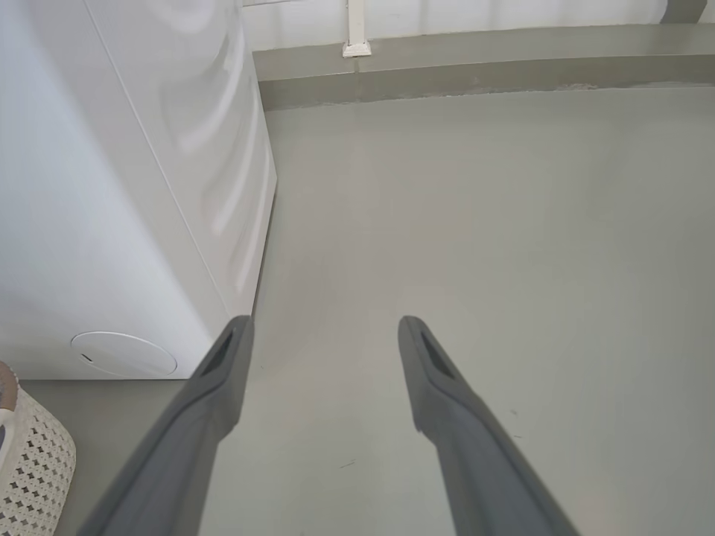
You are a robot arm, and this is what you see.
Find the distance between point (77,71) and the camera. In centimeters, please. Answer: 16.5 cm
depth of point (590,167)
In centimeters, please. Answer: 67.3 cm
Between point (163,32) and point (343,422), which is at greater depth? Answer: point (343,422)
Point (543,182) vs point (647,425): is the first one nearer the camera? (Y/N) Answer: N
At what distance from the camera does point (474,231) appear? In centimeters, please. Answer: 57.9 cm
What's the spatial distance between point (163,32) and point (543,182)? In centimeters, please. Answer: 60.3 cm
